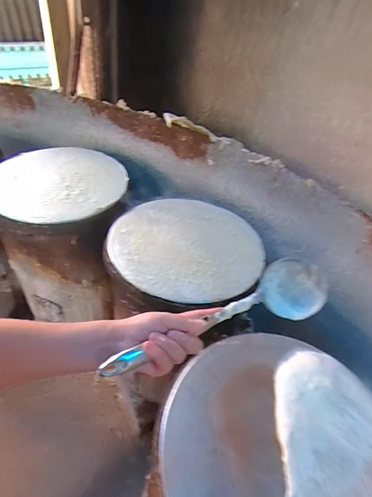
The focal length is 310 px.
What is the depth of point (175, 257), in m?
0.746
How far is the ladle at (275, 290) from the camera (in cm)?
42.9
